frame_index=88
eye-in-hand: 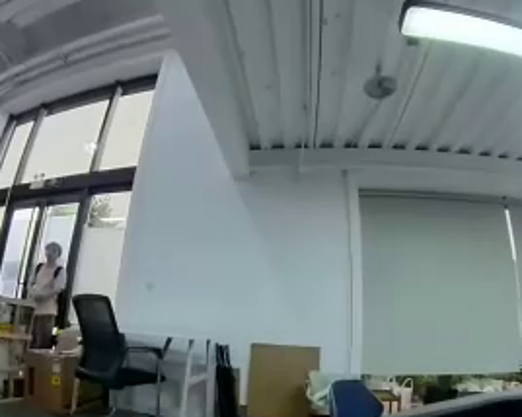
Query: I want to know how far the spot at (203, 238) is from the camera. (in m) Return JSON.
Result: {"result_m": 2.80}
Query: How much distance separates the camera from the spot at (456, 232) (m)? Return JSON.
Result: {"result_m": 2.74}
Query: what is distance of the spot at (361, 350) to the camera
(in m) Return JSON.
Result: {"result_m": 2.23}
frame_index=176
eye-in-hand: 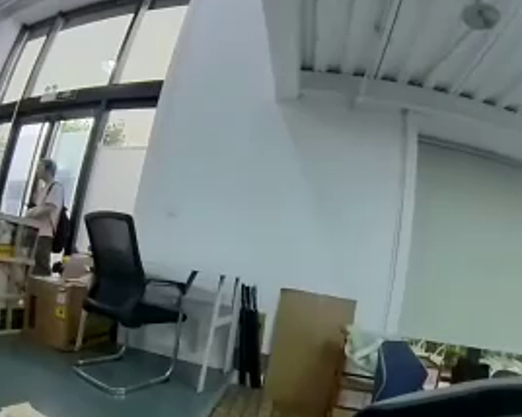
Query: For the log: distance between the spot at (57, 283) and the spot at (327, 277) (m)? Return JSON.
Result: {"result_m": 2.01}
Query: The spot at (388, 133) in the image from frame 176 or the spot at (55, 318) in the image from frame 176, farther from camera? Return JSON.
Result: {"result": "spot at (388, 133) in the image from frame 176"}
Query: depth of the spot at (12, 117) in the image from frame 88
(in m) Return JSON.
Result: {"result_m": 4.58}
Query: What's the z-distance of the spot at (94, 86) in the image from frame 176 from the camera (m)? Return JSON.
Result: {"result_m": 3.28}
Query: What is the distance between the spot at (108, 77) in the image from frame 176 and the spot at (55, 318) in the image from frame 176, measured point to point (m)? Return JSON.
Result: {"result_m": 3.00}
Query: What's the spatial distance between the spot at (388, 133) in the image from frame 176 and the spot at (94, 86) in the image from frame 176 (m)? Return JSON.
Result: {"result_m": 3.30}
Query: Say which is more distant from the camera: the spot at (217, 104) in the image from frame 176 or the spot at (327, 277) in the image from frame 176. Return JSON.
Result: {"result": "spot at (217, 104) in the image from frame 176"}
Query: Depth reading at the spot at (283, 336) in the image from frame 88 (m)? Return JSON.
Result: {"result_m": 2.36}
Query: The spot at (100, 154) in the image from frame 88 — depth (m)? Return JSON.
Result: {"result_m": 3.80}
